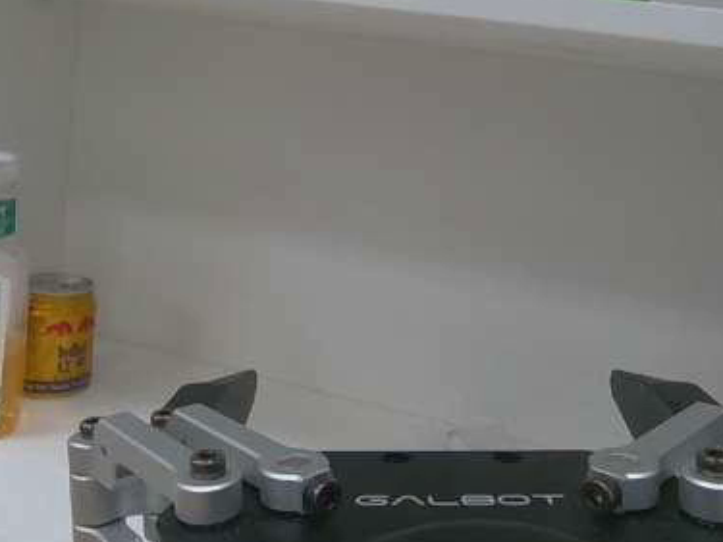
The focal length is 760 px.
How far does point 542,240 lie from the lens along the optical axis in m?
0.625

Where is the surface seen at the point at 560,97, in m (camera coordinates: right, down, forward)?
(0.160, -0.140, 0.598)

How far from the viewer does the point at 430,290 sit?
663 millimetres

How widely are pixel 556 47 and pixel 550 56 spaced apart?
0.096 metres

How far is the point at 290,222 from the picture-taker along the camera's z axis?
2.272 ft

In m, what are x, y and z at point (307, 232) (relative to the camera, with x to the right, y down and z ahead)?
(-0.048, -0.035, 0.689)

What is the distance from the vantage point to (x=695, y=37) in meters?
0.347

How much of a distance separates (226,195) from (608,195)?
0.341m

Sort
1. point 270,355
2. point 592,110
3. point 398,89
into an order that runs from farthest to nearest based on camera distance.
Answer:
1. point 270,355
2. point 398,89
3. point 592,110

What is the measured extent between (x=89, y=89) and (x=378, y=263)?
1.079ft

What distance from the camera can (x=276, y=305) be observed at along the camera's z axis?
71.2cm

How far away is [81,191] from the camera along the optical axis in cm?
75.5

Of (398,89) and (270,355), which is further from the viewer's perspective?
(270,355)

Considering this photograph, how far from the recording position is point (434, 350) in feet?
2.206

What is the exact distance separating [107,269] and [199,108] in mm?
190

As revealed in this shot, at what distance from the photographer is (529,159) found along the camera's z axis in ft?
2.019

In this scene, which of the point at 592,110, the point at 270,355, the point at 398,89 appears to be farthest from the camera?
the point at 270,355

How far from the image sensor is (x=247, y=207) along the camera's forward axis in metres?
0.703

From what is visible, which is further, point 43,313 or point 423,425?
point 423,425

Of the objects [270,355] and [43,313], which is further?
[270,355]

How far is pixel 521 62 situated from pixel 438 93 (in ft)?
0.240

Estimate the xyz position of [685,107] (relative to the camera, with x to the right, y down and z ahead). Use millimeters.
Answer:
(252, -127, 570)

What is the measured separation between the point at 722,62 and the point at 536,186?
21.2cm
